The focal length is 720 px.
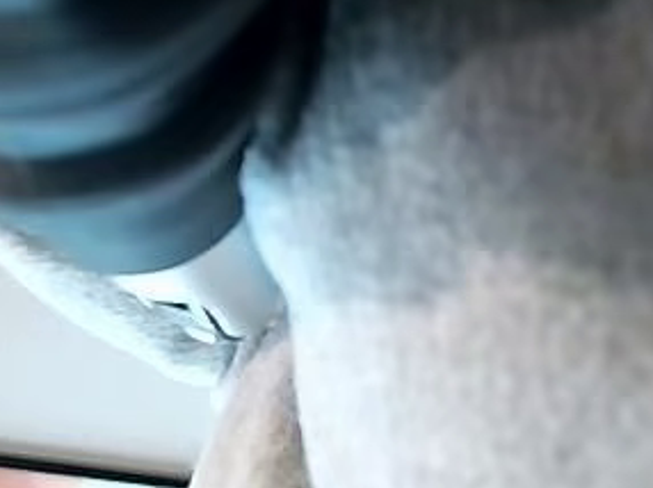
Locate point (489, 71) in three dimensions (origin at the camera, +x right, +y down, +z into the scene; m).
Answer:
(0.018, -0.019, 0.081)

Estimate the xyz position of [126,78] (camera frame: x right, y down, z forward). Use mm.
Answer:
(-17, -14, 60)

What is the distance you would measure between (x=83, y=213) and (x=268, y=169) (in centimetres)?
2.2

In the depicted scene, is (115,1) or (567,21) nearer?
(115,1)

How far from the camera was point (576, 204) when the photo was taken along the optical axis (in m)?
0.076

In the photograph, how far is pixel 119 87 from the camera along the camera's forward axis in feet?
0.200

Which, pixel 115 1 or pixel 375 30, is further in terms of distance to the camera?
pixel 375 30

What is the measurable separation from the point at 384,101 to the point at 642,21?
0.028 meters

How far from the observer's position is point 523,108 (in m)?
0.079

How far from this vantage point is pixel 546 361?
2.88 inches

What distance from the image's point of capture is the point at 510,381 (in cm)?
7.5

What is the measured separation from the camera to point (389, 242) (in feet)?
0.272

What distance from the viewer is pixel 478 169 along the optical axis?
79 mm

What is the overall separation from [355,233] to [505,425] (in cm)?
2.7

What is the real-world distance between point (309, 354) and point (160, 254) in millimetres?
22

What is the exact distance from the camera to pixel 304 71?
0.079 meters

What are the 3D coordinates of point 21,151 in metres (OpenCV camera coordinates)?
(-0.029, -0.009, 0.067)

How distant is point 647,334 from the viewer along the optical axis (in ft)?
0.231
